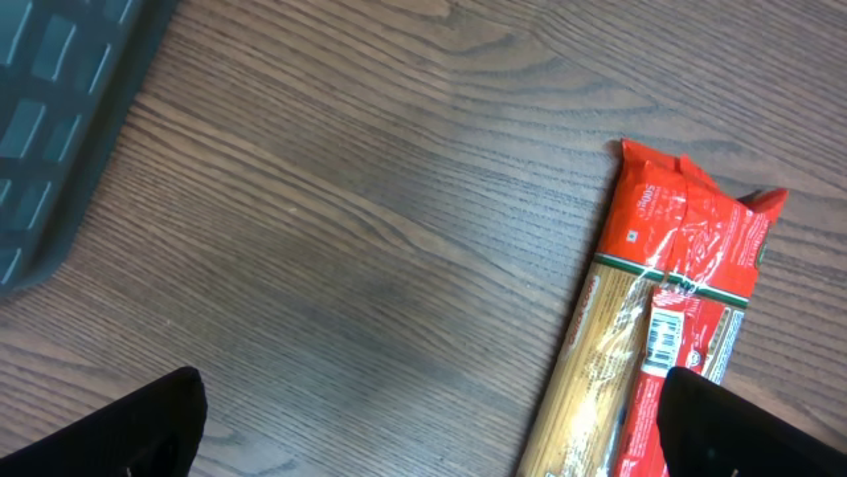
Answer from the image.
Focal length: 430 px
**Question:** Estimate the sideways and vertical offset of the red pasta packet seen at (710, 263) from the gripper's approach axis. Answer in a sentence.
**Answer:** The in-plane displacement from the gripper axis to the red pasta packet seen at (710, 263) amounts to 5.6 inches to the right and 1.3 inches down.

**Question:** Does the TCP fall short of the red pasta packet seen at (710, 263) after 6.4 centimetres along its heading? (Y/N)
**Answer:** Y

